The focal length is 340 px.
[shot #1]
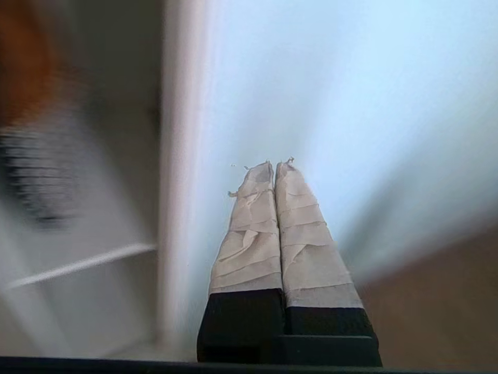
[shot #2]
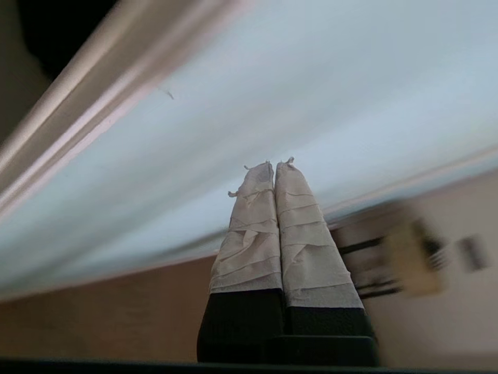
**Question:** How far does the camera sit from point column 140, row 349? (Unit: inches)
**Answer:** about 40.4 inches

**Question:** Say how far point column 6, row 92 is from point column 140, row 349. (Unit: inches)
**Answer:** about 33.2 inches

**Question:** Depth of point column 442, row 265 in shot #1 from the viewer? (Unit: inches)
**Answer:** about 55.9 inches

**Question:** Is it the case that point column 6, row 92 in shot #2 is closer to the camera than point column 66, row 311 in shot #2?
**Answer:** yes

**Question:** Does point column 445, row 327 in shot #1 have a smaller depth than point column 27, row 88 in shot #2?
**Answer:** no

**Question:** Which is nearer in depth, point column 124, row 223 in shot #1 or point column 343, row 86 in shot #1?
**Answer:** point column 343, row 86 in shot #1

